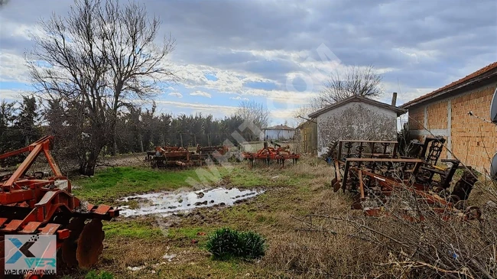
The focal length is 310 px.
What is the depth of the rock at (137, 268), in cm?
383.6
